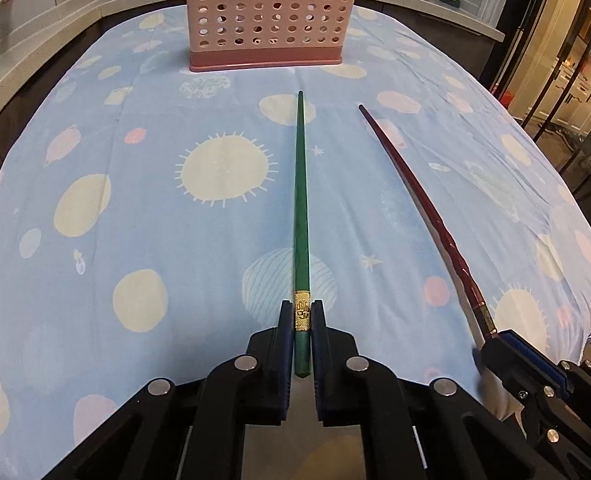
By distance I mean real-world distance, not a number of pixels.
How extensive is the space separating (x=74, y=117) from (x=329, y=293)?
30.1 centimetres

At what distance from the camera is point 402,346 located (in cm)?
13.2

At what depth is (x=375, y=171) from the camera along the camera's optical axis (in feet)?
0.644

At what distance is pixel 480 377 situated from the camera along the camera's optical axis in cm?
12.3

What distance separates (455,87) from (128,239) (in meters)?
0.431

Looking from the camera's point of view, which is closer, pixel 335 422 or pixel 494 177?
pixel 335 422

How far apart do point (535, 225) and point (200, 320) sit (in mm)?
278

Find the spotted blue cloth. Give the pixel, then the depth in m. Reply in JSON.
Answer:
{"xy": [85, 212], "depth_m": 0.154}

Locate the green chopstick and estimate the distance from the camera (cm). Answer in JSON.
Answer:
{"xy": [301, 212], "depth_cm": 16.3}

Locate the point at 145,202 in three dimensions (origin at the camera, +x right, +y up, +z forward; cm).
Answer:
(-9.7, 2.4, 16.3)

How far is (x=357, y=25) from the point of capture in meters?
0.413

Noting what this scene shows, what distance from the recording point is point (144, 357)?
0.117 meters

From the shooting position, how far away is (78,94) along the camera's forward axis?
0.233 meters

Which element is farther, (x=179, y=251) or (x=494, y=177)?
(x=494, y=177)

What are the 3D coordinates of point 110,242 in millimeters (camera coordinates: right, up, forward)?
(-112, -2, 146)

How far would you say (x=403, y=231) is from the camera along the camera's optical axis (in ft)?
0.560

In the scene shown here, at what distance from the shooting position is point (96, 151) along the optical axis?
0.602ft

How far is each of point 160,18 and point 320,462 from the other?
64.4 cm

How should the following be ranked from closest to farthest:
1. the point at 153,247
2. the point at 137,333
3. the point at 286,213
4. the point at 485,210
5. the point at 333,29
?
1. the point at 137,333
2. the point at 153,247
3. the point at 286,213
4. the point at 485,210
5. the point at 333,29

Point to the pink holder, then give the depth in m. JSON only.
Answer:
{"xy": [269, 10], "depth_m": 0.217}

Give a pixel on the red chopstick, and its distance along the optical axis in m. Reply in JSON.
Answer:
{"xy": [426, 201], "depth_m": 0.182}
